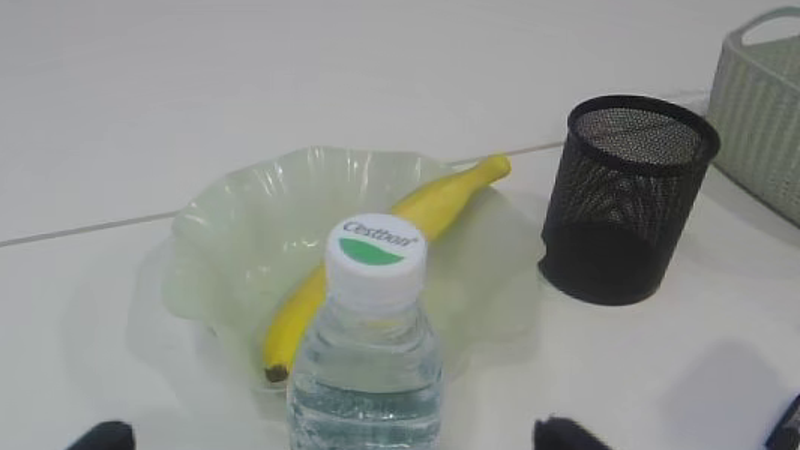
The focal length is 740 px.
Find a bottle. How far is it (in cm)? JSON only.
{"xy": [365, 387], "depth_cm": 25.0}
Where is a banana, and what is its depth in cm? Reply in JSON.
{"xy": [437, 203], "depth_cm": 45.1}
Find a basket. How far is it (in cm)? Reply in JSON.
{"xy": [755, 98], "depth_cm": 51.8}
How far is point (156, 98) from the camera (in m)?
0.661
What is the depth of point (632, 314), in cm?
45.9
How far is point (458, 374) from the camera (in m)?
0.420
